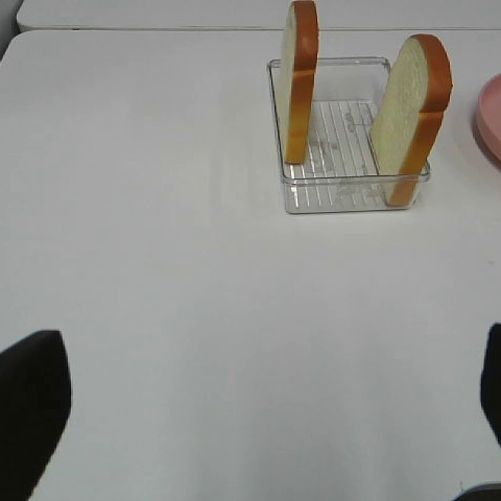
Along the gripper's pointing direction, the bread located at x=410, y=110 lies ahead of the fingertips by 0.34 meters.
The lateral move that lines the hand up with the bread located at x=410, y=110 is 0.12 meters to the right.
From the hand camera's perspective, the bread located at x=410, y=110 is offset from the gripper centerline by 0.01 meters up.
